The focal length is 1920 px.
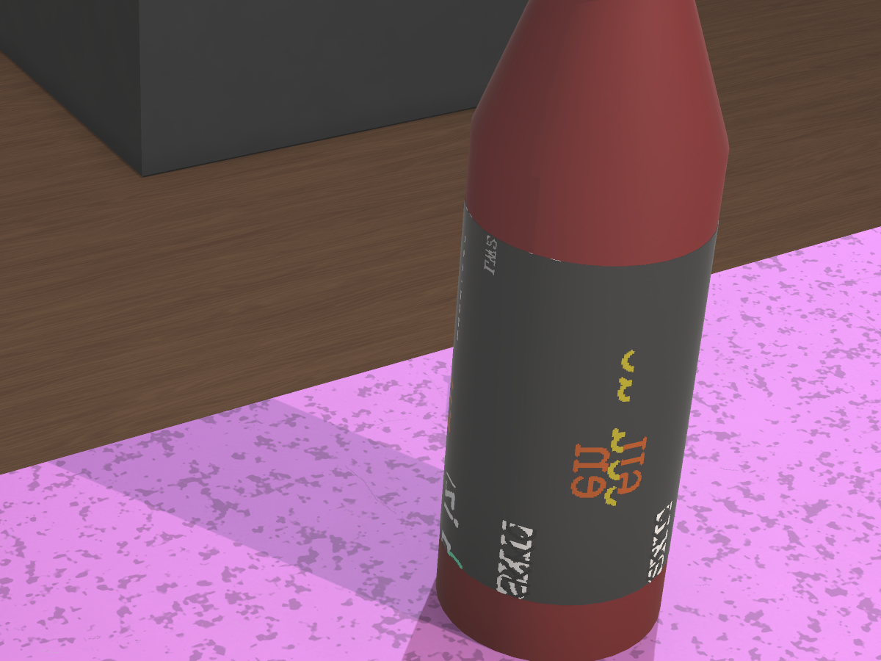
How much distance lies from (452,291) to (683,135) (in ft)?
5.826

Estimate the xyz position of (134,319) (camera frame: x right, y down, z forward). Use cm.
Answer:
(-32.1, -1.1, 201.8)

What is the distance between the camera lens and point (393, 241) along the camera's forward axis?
2208mm

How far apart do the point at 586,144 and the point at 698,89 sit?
0.92 inches

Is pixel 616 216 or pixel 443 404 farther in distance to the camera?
pixel 443 404

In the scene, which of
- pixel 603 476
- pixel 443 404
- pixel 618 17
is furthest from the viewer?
pixel 443 404

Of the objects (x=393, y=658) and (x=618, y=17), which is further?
(x=393, y=658)

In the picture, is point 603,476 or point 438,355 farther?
point 438,355

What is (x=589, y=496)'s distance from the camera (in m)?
0.368

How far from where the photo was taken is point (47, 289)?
6.769 feet

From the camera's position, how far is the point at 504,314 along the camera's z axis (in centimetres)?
35.5

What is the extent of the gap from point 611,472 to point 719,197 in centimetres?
5.6

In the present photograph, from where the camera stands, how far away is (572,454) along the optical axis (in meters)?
0.363

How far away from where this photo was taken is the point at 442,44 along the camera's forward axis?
2.471 m

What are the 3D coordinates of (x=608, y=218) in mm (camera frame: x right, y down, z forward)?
(30, -20, 338)

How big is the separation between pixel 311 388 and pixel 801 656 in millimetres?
142

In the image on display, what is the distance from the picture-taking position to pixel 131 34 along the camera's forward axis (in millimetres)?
2237

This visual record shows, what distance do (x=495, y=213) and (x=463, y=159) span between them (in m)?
2.074

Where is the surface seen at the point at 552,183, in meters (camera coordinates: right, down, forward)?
(0.020, -0.026, 0.337)

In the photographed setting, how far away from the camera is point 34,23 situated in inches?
97.98

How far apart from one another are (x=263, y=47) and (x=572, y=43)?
2.023 m

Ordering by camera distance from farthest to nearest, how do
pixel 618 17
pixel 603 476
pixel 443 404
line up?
pixel 443 404
pixel 603 476
pixel 618 17

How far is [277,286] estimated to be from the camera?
2.099m
